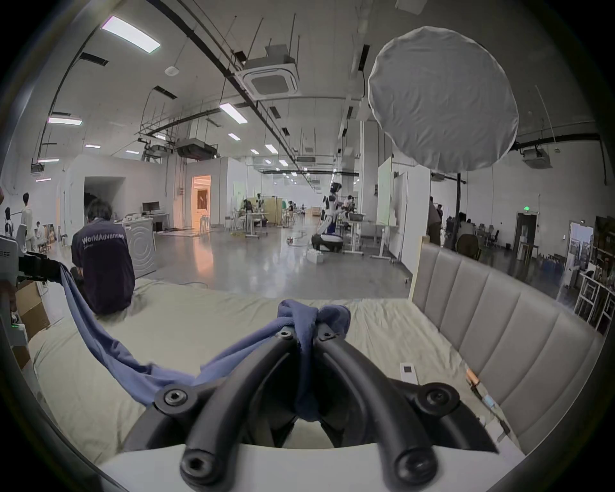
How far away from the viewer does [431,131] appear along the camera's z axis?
2.287 ft

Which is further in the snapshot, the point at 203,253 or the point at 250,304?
the point at 203,253

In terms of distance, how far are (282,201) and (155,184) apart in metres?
5.694

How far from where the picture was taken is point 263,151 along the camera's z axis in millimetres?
7111

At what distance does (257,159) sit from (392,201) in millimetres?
6109

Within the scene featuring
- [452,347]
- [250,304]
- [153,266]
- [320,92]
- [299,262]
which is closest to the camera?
[452,347]

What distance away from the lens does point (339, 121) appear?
19.322ft

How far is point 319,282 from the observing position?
2446 mm

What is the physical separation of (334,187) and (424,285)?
364.9 centimetres

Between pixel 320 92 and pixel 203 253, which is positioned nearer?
pixel 203 253

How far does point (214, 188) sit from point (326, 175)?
4.622 m

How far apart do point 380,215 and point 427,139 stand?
11.119 ft

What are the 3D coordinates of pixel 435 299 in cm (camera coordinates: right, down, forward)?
(60.3, 25.0, 70.3)

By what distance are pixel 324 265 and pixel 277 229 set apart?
12.991ft

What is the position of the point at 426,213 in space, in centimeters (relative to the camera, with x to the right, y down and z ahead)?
(166.2, -45.5, 217.1)

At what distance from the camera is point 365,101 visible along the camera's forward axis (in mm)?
2983

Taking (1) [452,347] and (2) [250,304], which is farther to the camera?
(2) [250,304]

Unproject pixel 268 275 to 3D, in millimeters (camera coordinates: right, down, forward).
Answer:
(-578, 435, 2609)

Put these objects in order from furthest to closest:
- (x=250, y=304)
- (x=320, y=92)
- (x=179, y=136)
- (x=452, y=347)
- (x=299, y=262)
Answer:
(x=179, y=136), (x=320, y=92), (x=299, y=262), (x=250, y=304), (x=452, y=347)

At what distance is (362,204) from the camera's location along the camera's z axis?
552.5 centimetres

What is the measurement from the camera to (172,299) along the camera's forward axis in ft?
2.751

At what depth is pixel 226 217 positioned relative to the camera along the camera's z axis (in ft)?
21.612

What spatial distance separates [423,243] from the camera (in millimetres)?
873
